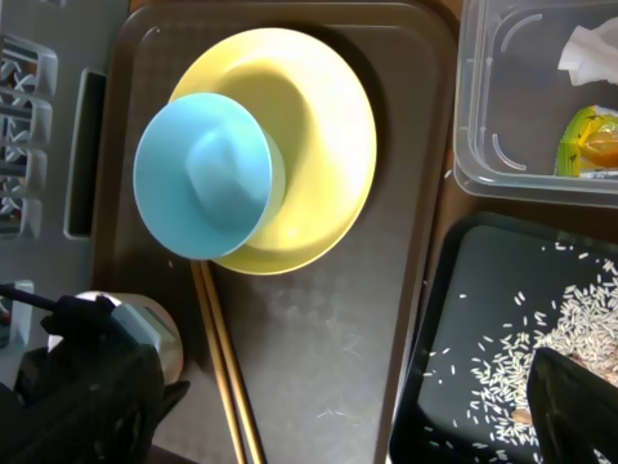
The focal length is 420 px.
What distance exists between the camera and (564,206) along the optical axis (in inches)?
10.20

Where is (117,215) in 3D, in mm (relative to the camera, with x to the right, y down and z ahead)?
(-176, -15, 400)

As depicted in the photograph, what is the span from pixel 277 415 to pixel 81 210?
0.251 metres

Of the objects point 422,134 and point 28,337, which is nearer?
point 422,134

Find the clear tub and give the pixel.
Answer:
(483, 154)

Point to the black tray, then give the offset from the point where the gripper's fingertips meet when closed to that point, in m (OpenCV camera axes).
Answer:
(473,297), offset (0.108, 0.011, 0.188)

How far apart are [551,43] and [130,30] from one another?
0.340 m

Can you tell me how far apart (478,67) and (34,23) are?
32.7 centimetres

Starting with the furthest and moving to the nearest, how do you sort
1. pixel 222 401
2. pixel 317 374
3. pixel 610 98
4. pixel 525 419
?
pixel 222 401 → pixel 317 374 → pixel 525 419 → pixel 610 98

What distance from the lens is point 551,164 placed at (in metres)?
0.257

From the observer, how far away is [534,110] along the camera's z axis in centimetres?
26.0

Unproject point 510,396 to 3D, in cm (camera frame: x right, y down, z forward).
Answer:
(13.8, 11.3, 27.6)

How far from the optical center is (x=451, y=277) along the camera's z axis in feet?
0.944

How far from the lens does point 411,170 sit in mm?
296

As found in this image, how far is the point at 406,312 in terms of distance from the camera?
0.300 meters

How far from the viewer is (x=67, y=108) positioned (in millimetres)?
362

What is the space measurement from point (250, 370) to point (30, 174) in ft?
0.776

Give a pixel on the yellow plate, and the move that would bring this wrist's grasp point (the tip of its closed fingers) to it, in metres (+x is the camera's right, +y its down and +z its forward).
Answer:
(317,142), offset (0.000, -0.103, 0.224)

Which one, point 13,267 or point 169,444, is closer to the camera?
point 13,267

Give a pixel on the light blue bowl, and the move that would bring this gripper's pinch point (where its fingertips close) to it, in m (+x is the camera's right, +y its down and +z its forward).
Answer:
(206,174), offset (-0.091, -0.082, 0.261)

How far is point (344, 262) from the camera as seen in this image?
0.319m
